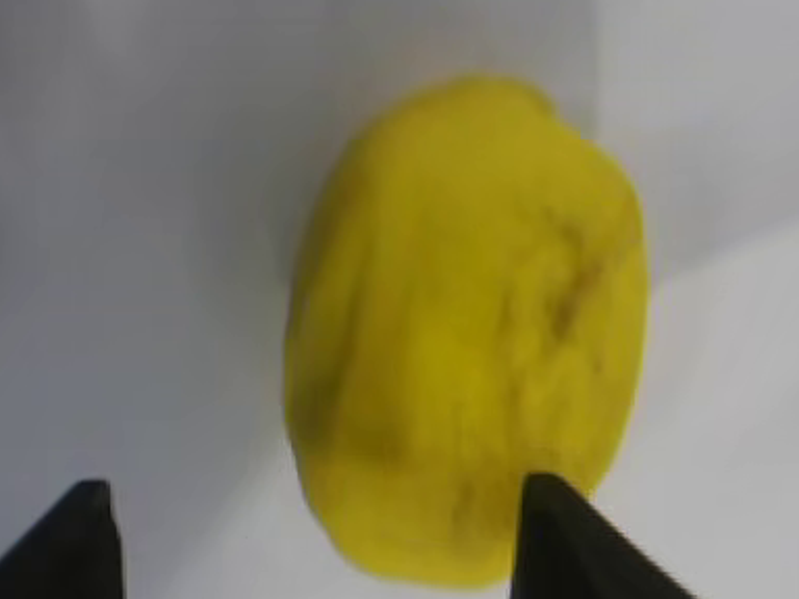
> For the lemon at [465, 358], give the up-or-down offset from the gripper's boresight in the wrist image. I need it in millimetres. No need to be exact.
21 millimetres up.
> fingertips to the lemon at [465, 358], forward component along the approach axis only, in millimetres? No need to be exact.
Roughly 8 millimetres.
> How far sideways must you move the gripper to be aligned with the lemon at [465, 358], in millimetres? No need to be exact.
19 millimetres to the right.
